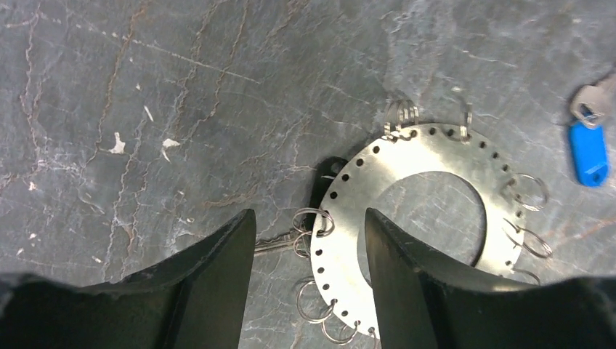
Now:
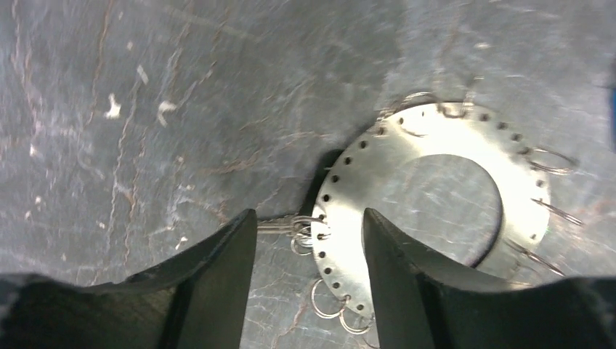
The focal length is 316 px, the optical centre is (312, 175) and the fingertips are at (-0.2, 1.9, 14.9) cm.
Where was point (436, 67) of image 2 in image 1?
[417, 107]
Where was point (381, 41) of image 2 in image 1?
[369, 84]
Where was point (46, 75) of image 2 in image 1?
[53, 114]
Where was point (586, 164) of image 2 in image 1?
[551, 191]
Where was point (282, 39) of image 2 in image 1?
[281, 82]
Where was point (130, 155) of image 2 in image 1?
[132, 190]
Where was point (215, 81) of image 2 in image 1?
[218, 120]
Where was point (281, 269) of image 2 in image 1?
[277, 299]
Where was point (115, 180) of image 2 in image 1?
[115, 214]
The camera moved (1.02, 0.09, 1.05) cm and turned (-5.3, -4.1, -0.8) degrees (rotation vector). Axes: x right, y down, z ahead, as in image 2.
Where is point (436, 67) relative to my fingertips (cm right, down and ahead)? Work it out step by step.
Same point in image 1: (417, 107)
Lens distortion: small
With the camera's turn undone = (417, 107) rotated by (5.3, 4.1, 0.8) degrees = (447, 75)
Disparity in x = 447 - 436 = 11 px
Pixels from centre = 447 - 312 = 135 px
Depth = (focal length × move right - pixels from centre × move ahead) / disparity = (316 × 1.02 - 135 × 1.05) / 11 = (322.32 - 141.75) / 11 = 180.57 / 11 = 16.4 cm
Right of the camera = (x - centre x) × depth / focal length = (436 - 312) × 16.4 / 316 = 6.4 cm
Down from the camera = (y - centre y) × depth / focal length = (67 - 175) × 16.4 / 316 = -5.6 cm
Offset = (right, down, depth) - fingertips = (6.4, -5.6, 16.4) - (-0.2, 1.9, 14.9) = (6.6, -7.5, 1.5) cm
Between the fingers? no
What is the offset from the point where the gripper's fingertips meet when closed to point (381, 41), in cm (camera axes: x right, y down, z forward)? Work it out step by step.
Same point in image 1: (369, 84)
Lens distortion: small
With the camera's turn undone = (369, 84) rotated by (5.3, 4.1, 0.8) degrees = (396, 51)
Disparity in x = 396 - 381 = 15 px
Pixels from centre = 396 - 312 = 84 px
Depth = (focal length × move right - pixels from centre × move ahead) / disparity = (316 × 1.02 - 84 × 1.05) / 15 = (322.32 - 88.2) / 15 = 234.12 / 15 = 15.6 cm
Right of the camera = (x - centre x) × depth / focal length = (381 - 312) × 15.6 / 316 = 3.4 cm
Down from the camera = (y - centre y) × depth / focal length = (41 - 175) × 15.6 / 316 = -6.6 cm
Offset = (right, down, depth) - fingertips = (3.4, -6.6, 15.6) - (-0.2, 1.9, 14.9) = (3.6, -8.5, 0.7) cm
Between the fingers? no
